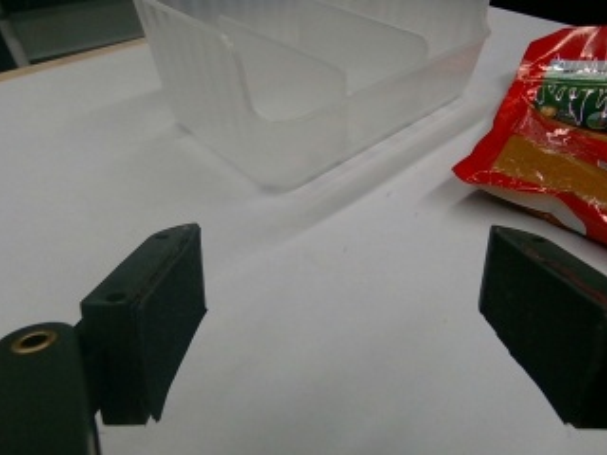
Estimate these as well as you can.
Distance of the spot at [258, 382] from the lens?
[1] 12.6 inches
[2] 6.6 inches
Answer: [2]
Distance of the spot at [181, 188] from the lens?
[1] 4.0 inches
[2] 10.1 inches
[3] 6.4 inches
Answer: [2]
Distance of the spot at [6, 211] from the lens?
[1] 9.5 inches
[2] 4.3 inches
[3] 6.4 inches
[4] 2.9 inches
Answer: [1]
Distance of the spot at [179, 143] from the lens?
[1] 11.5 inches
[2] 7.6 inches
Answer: [1]
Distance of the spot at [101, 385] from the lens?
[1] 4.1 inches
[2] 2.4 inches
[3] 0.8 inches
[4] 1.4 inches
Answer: [2]
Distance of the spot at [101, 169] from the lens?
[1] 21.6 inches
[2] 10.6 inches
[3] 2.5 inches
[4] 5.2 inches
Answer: [2]
